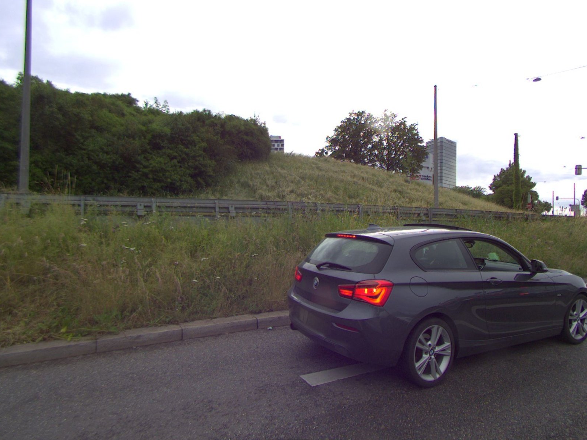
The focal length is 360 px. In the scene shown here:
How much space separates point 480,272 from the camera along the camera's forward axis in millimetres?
4180

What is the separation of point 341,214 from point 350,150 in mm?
45352

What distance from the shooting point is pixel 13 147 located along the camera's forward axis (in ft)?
60.4

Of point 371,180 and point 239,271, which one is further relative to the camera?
point 371,180

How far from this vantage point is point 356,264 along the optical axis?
10.6 feet

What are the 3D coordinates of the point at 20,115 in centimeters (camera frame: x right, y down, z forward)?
(-1304, -479, 1747)

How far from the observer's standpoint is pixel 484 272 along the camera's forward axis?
4.00m

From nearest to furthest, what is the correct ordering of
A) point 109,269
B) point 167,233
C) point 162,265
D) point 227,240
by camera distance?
point 109,269, point 162,265, point 227,240, point 167,233

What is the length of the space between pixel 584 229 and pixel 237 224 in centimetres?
1056

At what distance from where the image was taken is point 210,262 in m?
6.16

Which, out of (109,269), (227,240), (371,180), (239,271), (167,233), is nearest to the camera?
(109,269)

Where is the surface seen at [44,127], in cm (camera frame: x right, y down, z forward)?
(-1438, -513, 2106)

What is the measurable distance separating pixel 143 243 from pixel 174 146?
18778 millimetres

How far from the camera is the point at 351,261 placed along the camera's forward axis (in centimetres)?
324

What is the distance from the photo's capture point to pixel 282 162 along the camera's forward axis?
114 feet

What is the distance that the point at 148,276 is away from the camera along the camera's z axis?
494 centimetres

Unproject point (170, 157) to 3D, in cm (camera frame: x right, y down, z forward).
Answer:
(-785, -379, 2312)

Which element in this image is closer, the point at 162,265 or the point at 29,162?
the point at 162,265

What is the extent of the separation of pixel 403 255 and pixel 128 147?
19.8 m

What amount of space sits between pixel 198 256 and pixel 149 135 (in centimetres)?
1982

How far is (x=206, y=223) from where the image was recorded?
27.1 feet

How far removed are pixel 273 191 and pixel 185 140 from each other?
6.91m

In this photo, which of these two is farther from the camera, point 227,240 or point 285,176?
point 285,176
